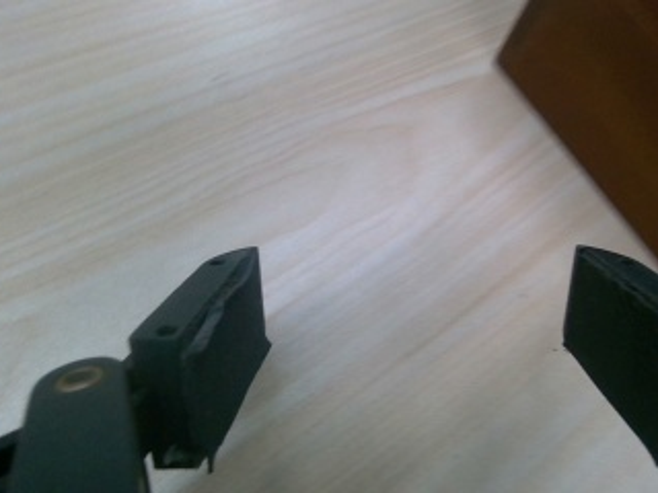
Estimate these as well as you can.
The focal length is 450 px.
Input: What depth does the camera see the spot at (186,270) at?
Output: about 13.4 cm
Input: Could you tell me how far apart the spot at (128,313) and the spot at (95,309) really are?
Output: about 0.9 cm
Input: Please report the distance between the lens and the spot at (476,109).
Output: about 16.5 cm
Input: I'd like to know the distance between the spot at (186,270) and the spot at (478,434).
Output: about 9.6 cm
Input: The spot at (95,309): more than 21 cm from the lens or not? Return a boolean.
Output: false
